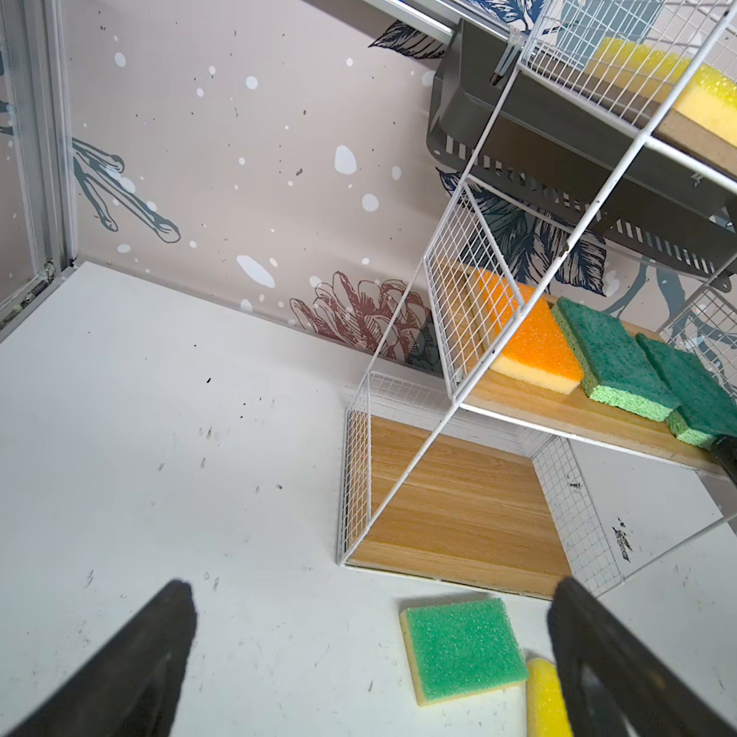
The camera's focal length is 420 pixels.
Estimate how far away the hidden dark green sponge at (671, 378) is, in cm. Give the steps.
Actual size ≈ 10.9 cm
Opposite edges: (637, 336), (718, 435)
Size in pixels = √((718 − 637)² + (435 − 336)²) = 128 px
Depth = focal length × actual size ÷ size in pixels = 420 × 10.9 ÷ 128 = 35.8 cm
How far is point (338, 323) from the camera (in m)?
0.69
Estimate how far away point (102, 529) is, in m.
0.37
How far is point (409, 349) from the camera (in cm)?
71.9
